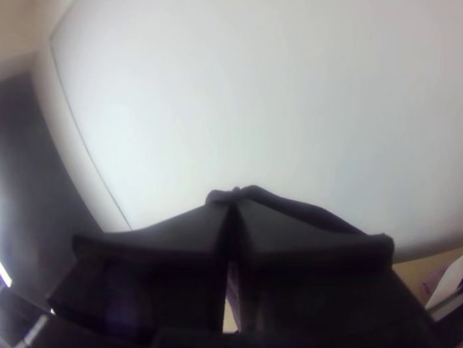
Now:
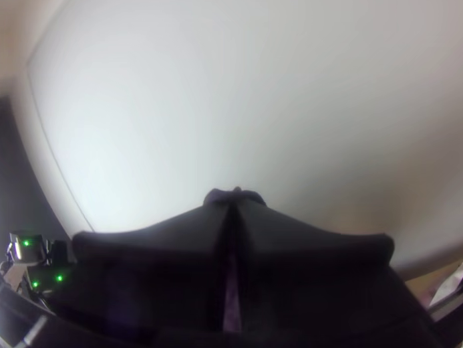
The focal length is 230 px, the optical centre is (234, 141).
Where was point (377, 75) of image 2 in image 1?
[400, 56]
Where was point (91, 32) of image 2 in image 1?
[121, 13]
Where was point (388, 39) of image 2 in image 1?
[410, 23]
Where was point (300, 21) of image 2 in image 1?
[329, 3]
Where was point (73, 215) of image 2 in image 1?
[99, 194]
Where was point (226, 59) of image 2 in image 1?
[259, 38]
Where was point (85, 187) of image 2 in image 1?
[112, 164]
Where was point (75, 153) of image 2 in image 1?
[104, 131]
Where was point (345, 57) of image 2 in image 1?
[370, 38]
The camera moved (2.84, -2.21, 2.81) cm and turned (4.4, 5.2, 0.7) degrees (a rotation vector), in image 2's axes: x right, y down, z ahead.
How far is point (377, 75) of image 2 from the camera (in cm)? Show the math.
Match in image 1: (400, 56)
Lens distortion: too large to triangulate
Depth: about 40.7 cm
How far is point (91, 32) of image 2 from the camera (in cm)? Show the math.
Match in image 1: (121, 13)
Lens distortion: too large to triangulate
Depth: about 62.0 cm
